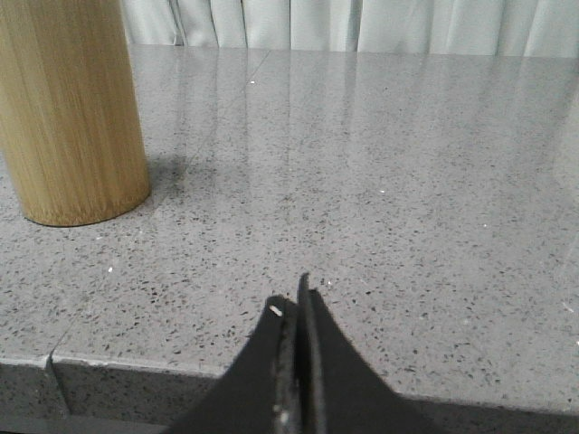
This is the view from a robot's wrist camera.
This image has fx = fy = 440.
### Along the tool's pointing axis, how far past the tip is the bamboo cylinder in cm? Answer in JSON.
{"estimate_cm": 14.4}

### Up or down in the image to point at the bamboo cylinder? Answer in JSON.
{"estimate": "up"}

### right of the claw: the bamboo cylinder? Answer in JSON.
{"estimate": false}

